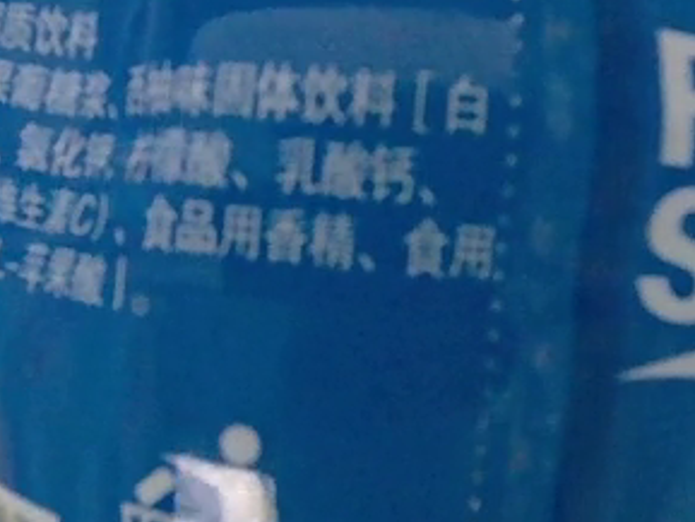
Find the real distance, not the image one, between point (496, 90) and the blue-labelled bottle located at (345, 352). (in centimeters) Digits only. 1.9
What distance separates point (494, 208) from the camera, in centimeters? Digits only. 5.9
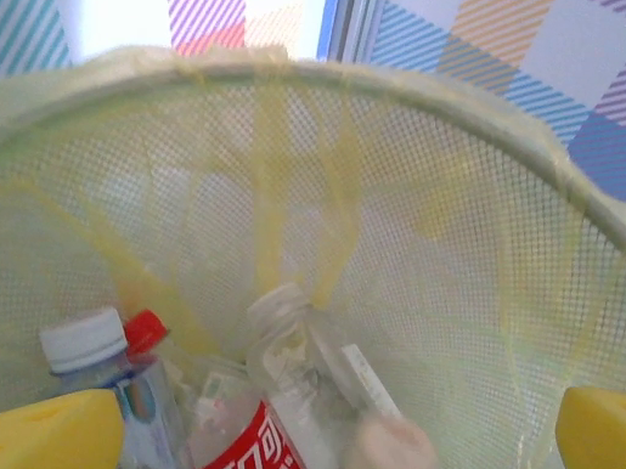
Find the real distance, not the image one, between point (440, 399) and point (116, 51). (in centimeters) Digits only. 25.8
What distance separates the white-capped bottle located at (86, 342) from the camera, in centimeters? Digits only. 20.7
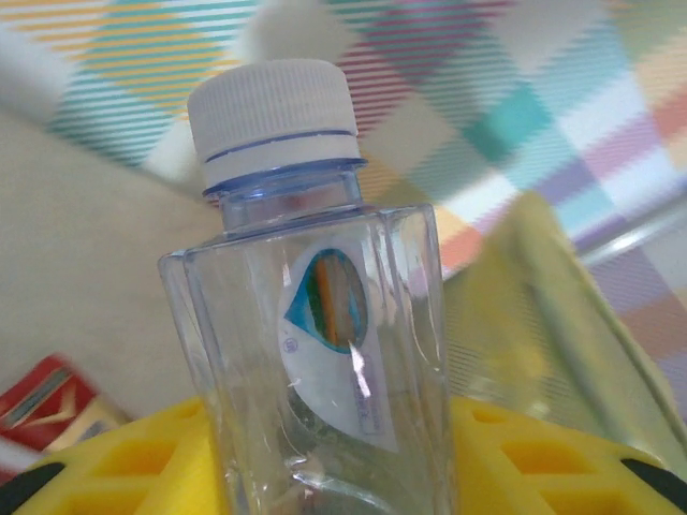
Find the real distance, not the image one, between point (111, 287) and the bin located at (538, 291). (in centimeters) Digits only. 33.3
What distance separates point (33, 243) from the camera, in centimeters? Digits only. 33.2
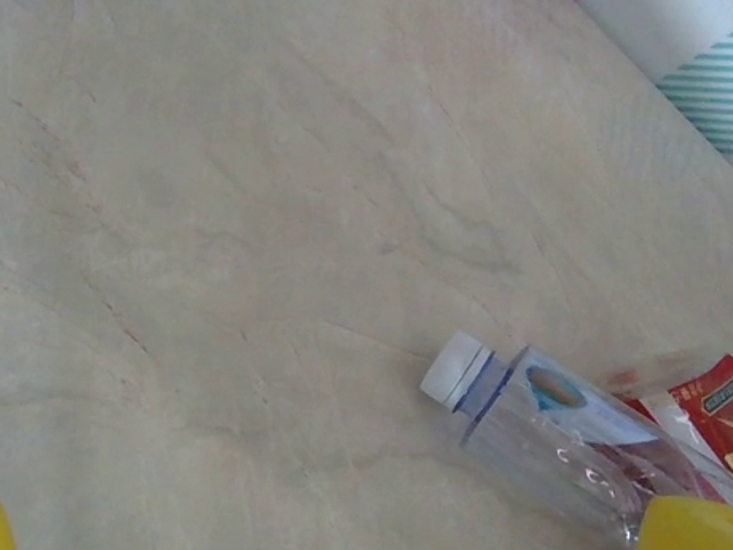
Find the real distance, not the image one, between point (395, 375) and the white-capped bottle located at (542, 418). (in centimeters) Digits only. 7.0
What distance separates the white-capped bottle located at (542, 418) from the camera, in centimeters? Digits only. 29.0
